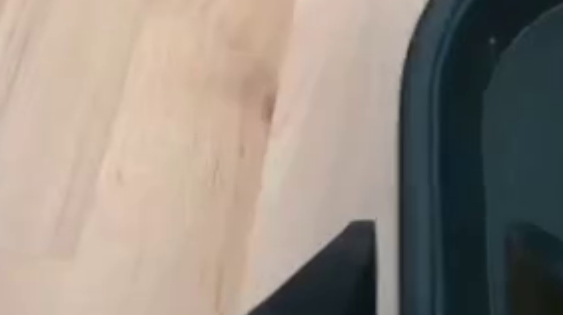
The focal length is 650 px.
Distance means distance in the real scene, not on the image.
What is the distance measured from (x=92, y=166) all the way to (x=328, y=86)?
7.0 centimetres

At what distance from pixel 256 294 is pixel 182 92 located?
64 mm

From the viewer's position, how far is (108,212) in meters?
0.188

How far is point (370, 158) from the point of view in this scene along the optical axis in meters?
0.177

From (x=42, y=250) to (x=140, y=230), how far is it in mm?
27

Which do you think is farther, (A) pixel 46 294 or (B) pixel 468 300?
(A) pixel 46 294

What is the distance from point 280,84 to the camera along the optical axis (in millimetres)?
190

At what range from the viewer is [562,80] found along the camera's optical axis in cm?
15.9

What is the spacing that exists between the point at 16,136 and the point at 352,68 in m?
0.100

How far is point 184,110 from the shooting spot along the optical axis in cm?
19.4

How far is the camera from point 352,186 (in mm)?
175

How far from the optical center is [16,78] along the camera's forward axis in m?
0.210

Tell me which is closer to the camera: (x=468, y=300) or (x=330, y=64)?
(x=468, y=300)

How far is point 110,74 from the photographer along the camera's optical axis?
203mm

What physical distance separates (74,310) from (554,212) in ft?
0.411

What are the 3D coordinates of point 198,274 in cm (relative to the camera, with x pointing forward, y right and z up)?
(17.7, -2.1, -3.0)

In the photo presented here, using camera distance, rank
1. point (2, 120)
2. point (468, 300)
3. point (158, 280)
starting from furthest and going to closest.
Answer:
point (2, 120), point (158, 280), point (468, 300)

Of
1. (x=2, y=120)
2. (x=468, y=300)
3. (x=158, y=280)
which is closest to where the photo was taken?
(x=468, y=300)

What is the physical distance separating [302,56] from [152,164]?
0.172 ft

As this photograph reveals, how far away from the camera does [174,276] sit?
17.8 centimetres

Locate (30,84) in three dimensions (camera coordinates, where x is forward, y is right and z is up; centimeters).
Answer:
(20.8, -7.4, 2.2)

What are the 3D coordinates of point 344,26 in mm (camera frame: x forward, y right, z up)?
(192, 19, 39)

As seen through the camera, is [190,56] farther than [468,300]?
Yes
